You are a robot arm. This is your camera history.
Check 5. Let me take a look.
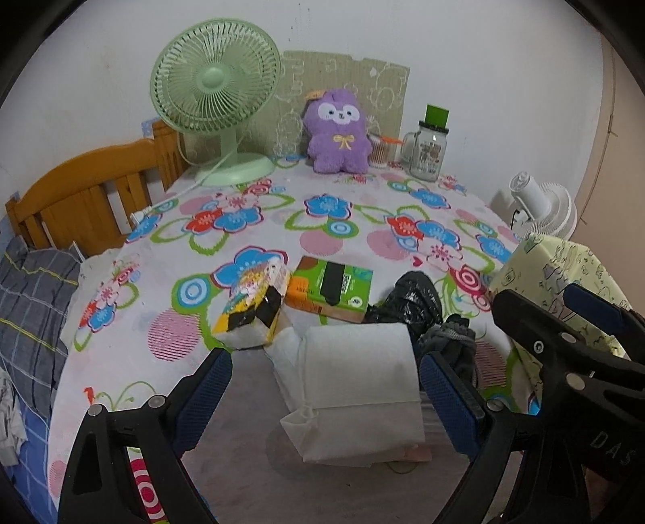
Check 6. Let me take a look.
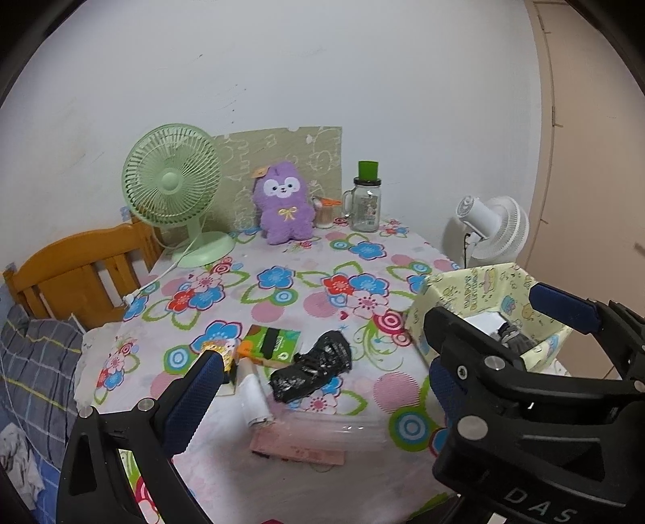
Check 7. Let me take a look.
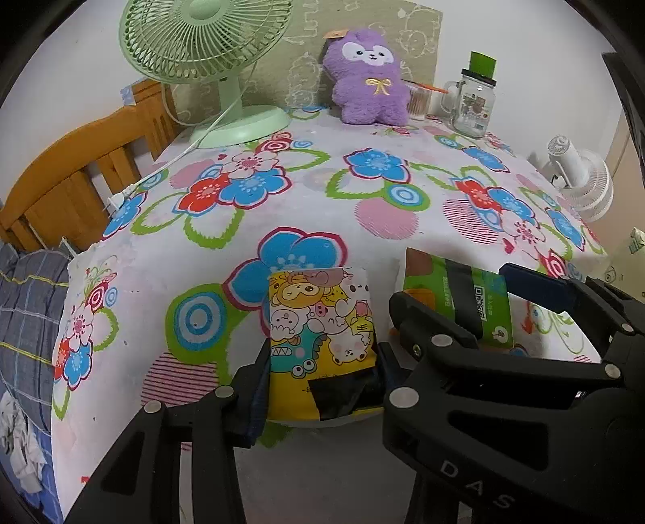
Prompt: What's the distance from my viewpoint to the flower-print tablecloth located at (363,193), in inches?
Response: 8.7 inches

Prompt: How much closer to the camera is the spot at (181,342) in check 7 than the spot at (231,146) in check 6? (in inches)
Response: 17.2 inches

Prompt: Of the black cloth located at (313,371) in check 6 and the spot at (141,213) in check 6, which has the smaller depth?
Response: The black cloth located at (313,371) in check 6

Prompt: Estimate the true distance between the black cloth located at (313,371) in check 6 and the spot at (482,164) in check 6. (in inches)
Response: 40.0 inches

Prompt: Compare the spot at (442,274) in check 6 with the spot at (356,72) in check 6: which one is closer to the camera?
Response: The spot at (442,274) in check 6

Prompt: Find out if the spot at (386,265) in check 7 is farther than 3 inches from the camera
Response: Yes

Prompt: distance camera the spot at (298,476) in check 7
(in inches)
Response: 3.6 inches

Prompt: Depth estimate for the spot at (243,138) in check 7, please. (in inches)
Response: 11.9 inches

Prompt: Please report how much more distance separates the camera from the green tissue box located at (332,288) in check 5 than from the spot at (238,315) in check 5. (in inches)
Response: 1.5 inches

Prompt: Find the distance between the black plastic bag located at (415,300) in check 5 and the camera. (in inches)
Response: 7.8 inches

